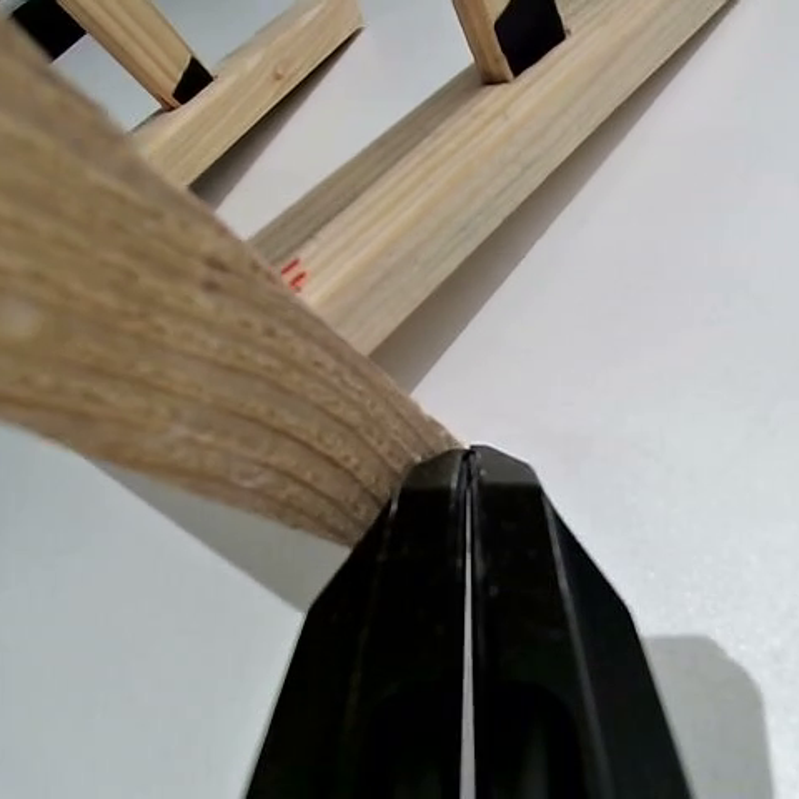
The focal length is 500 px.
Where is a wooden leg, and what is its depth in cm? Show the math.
Pixel: (107, 320)
Edge pixels: (11, 421), (207, 210)
Size in the image = sqrt((207 - 11)^2 + (421 - 210)^2) = 288 px
True size ≈ 3.4 cm
Distance from the camera = focal length * true size / size in the image = 500 * 3.4 / 288 = 5.9 cm
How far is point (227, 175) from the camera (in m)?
0.243
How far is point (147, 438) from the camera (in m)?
0.066
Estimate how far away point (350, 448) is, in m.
0.084
